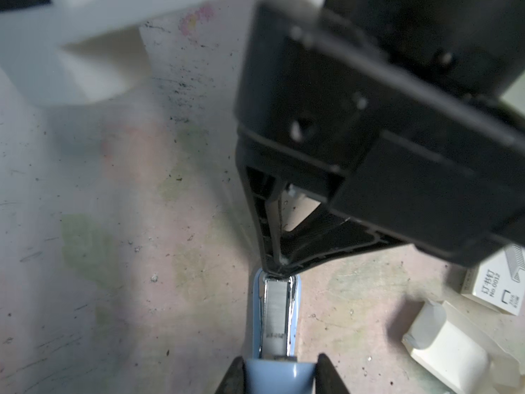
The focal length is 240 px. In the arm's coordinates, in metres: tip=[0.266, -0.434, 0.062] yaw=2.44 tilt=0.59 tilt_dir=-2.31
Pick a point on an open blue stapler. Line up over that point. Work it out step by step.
Open blue stapler: pixel (277, 319)
Where the gripper would land: (276, 366)
Error right in the picture ~ 0.001 m
Error up in the picture ~ 0.007 m
Picture right, in the arm's axes = (cos(yaw), sin(yaw)) = (cos(2.44), sin(2.44)) = (-0.764, 0.645)
Picture up, in the arm's axes = (-sin(yaw), cos(yaw)) = (-0.645, -0.764)
Move = error right * picture right + error up * picture up = 0.001 * (-0.764, 0.645) + 0.007 * (-0.645, -0.764) = (-0.005, -0.005) m
Goal = tip + move = (0.266, -0.434) + (-0.005, -0.005) = (0.261, -0.439) m
Length of the move = sqrt((-0.005)**2 + (-0.005)**2) = 0.007 m
Lined up to begin with (within 0.02 m)? 0.007 < 0.02, so yes
